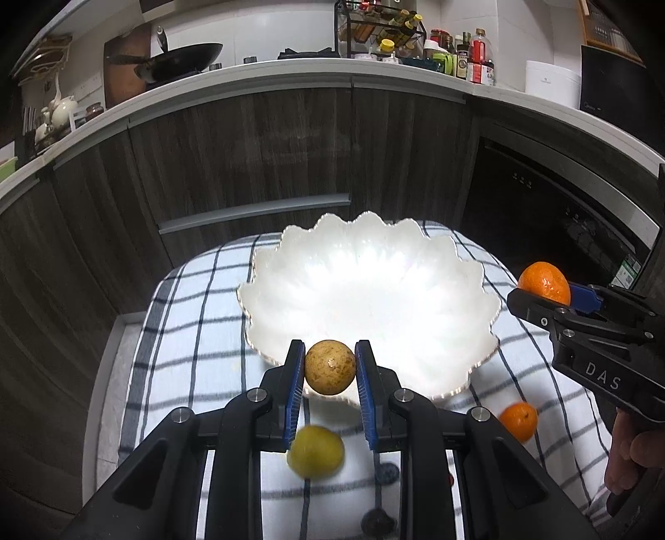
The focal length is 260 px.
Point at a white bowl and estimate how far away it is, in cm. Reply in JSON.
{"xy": [457, 266], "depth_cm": 30.5}
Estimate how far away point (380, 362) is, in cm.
25.8
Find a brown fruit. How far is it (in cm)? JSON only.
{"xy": [331, 366], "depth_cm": 10.8}
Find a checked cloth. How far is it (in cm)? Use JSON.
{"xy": [200, 315], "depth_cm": 30.8}
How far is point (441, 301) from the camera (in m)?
0.309
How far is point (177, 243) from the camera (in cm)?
68.0
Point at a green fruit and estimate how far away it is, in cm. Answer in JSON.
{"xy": [317, 453], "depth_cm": 15.9}
